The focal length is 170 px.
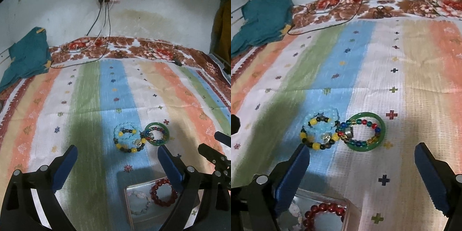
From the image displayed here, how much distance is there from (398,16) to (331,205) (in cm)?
66.6

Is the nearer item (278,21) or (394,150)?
(394,150)

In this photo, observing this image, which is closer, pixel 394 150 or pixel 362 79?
pixel 394 150

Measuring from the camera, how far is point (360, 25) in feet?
1.810

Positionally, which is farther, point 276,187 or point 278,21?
point 278,21

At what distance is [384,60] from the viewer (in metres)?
0.380

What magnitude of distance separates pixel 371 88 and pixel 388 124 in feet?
0.313

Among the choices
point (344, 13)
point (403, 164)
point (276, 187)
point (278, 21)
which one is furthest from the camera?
point (278, 21)

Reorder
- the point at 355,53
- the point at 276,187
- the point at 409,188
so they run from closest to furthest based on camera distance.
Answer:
1. the point at 276,187
2. the point at 409,188
3. the point at 355,53

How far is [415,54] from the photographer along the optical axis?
14.57 inches

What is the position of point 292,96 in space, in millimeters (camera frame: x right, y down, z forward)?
(-132, -45, 384)

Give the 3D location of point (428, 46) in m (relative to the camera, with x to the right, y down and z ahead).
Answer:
(0.221, -0.188, 0.381)

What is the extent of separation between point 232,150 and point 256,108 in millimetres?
127

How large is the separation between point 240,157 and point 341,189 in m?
0.234

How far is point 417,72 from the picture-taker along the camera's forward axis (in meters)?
0.325

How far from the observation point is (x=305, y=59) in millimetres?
481

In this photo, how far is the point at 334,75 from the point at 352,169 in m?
0.238

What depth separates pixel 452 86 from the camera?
0.908 ft

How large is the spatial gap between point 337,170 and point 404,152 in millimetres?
104

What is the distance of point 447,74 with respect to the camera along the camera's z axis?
0.983 feet

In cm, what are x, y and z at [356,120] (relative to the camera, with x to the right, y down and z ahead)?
(1.7, 0.8, 29.0)

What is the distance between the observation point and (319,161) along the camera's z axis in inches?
10.33

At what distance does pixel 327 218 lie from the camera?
0.197 meters
